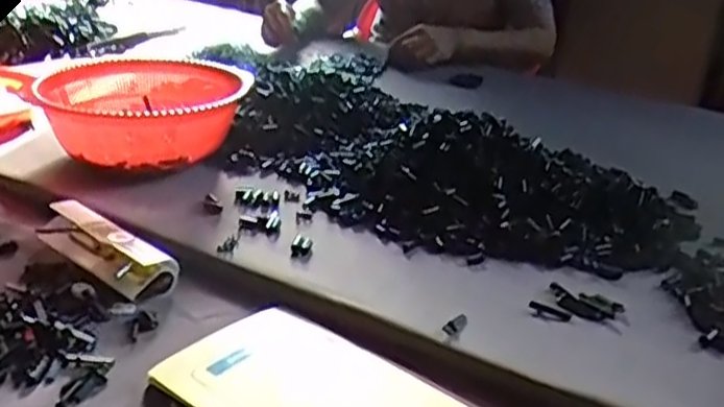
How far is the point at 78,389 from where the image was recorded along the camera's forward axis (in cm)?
51.5

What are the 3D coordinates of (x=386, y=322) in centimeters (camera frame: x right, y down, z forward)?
(2.0, 9.7, 59.3)

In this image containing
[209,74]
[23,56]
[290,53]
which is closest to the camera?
[209,74]

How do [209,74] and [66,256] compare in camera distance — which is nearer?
[66,256]

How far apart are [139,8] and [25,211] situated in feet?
3.39

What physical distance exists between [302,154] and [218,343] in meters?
0.38

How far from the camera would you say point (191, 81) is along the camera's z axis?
0.99m

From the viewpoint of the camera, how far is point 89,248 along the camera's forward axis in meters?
0.67

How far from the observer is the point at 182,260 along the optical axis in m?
0.65

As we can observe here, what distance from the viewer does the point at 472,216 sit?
0.74 metres

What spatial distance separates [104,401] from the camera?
50.8cm

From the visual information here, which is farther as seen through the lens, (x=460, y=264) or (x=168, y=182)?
(x=168, y=182)

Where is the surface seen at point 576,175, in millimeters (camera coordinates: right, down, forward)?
(239, -31, 819)

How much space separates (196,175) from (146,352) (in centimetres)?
32.6

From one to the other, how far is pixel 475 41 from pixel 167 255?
0.98m

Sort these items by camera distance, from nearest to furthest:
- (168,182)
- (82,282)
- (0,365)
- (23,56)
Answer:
(0,365)
(82,282)
(168,182)
(23,56)

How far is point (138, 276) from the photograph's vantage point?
0.64 m

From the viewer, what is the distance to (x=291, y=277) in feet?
2.13

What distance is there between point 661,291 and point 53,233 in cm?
56.4

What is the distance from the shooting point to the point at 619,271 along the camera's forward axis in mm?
690

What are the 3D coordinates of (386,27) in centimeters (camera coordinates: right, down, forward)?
(5.8, -41.6, 173.5)

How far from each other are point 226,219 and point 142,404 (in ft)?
0.85

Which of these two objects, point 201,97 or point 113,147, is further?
point 201,97
